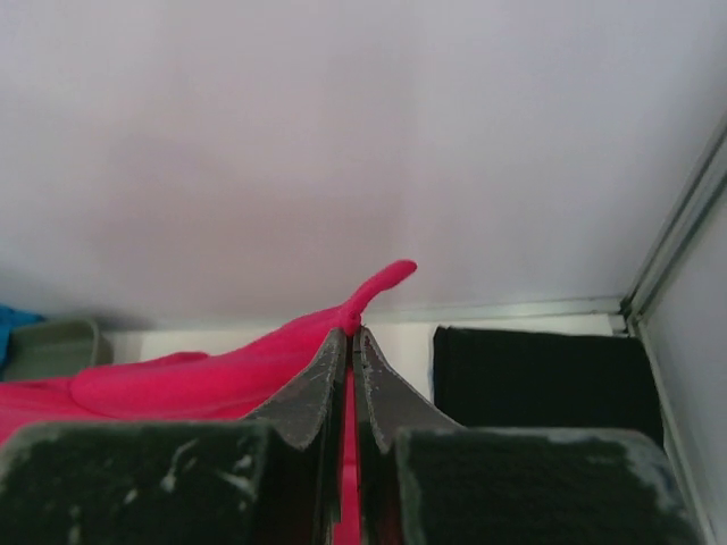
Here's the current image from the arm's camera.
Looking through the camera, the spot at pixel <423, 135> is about 42.2 centimetres away.
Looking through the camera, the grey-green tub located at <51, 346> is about 80.1 centimetres away.
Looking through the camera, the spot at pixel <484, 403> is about 54.0 centimetres away.
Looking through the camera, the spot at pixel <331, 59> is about 36.4 centimetres away.
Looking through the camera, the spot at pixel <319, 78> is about 37.8 centimetres away.
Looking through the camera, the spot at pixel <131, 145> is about 45.1 centimetres away.
